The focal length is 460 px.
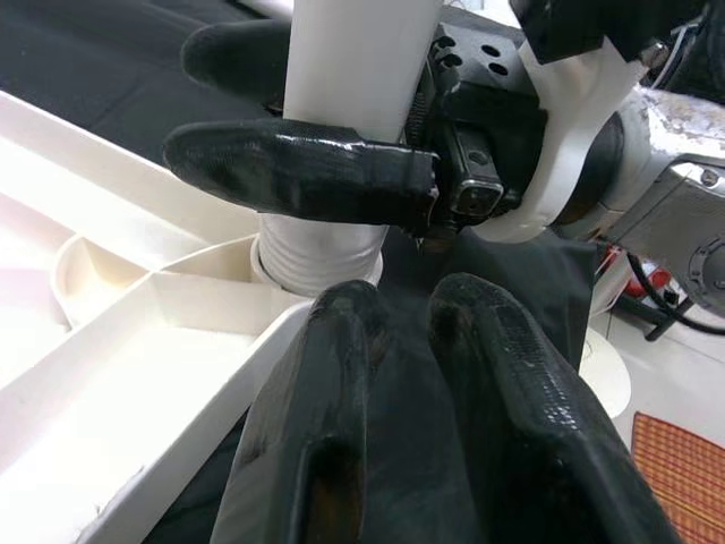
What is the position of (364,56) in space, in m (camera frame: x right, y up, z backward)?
(-0.001, 0.049, -0.104)

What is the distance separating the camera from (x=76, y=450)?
0.139 meters

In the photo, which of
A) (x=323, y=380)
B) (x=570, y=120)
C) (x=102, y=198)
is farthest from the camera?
(x=102, y=198)

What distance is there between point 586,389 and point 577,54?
8.3 cm

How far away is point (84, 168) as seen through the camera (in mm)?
225

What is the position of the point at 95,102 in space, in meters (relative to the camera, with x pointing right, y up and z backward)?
(-0.162, 0.100, -0.272)

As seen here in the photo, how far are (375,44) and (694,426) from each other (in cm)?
117.8

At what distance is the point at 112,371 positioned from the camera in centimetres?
15.9

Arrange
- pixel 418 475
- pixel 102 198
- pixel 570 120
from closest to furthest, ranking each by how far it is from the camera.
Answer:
pixel 570 120, pixel 418 475, pixel 102 198

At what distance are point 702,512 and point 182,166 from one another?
3.726ft

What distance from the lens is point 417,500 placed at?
153 millimetres

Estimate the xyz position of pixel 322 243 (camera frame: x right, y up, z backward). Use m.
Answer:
(-0.014, 0.008, -0.146)

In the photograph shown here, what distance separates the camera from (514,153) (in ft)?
0.412

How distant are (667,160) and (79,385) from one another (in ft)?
0.654

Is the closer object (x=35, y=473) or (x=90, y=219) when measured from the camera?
(x=35, y=473)

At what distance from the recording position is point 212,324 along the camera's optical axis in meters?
0.176

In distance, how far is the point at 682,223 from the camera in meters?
0.149

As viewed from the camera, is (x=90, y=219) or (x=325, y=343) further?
(x=90, y=219)

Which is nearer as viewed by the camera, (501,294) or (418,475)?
(501,294)

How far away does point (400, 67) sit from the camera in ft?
0.358

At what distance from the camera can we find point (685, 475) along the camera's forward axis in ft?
2.978

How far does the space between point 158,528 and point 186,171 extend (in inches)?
4.05
